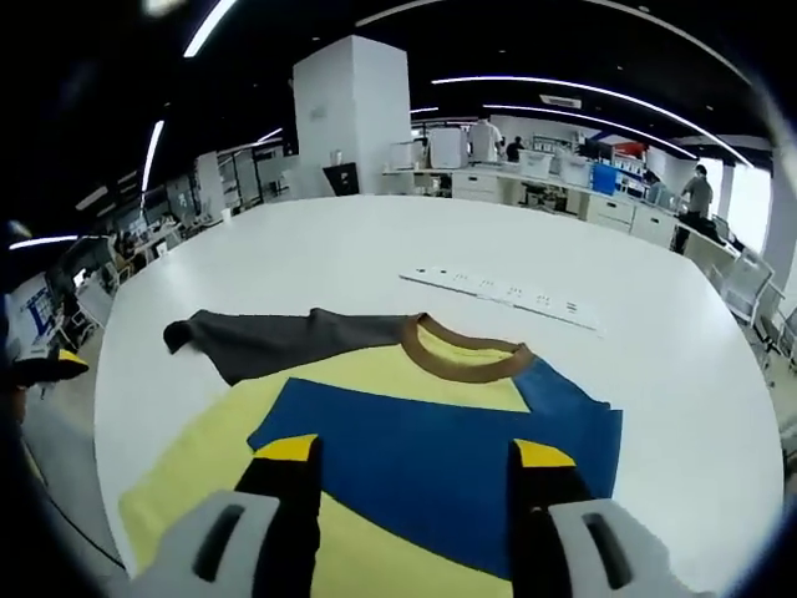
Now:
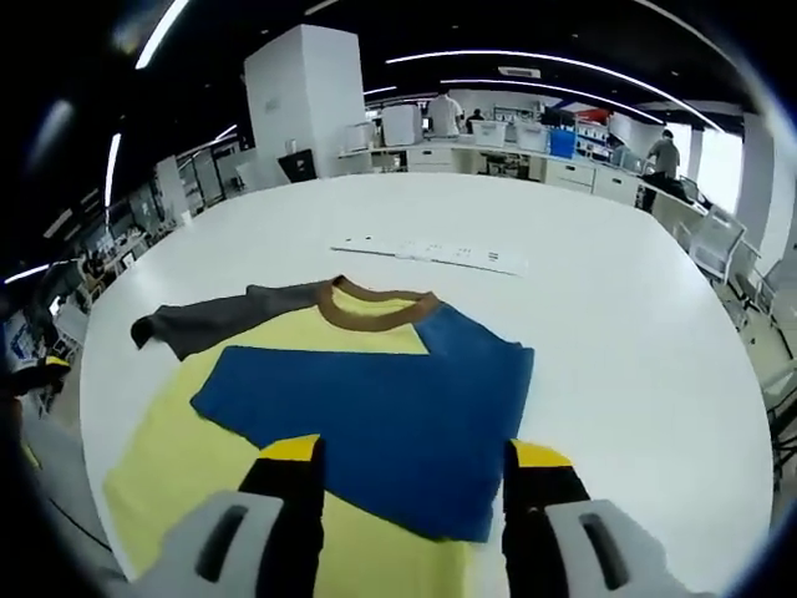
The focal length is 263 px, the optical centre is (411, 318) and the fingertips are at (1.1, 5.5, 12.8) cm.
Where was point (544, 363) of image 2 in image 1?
[626, 423]
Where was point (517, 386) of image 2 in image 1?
[608, 449]
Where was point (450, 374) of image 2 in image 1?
[547, 434]
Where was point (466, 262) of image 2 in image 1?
[546, 311]
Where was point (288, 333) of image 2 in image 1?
[368, 373]
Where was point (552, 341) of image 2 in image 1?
[631, 401]
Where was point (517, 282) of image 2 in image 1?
[596, 337]
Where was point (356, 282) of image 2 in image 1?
[442, 323]
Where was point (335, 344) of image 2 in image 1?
[426, 393]
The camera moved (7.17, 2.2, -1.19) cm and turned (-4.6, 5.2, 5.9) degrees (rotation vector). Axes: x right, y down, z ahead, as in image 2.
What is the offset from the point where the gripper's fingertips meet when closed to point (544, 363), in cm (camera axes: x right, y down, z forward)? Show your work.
Same point in image 1: (626, 423)
Lens distortion: too large to triangulate
Depth ≈ 20.1 cm
Right of the camera ≈ 11.3 cm
Down from the camera ≈ 3.8 cm
Offset = (right, down, depth) - fingertips = (11.3, 3.8, 20.1) - (1.1, 5.5, 12.8) = (10.2, -1.7, 7.3) cm
Would closing now pinch that exact spot? no
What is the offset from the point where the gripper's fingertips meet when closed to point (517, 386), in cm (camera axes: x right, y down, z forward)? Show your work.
Same point in image 1: (608, 449)
Lens distortion: too large to triangulate
Depth ≈ 18.3 cm
Right of the camera ≈ 8.0 cm
Down from the camera ≈ 5.2 cm
Offset = (right, down, depth) - fingertips = (8.0, 5.2, 18.3) - (1.1, 5.5, 12.8) = (6.9, -0.3, 5.5) cm
Would closing now pinch that exact spot? no
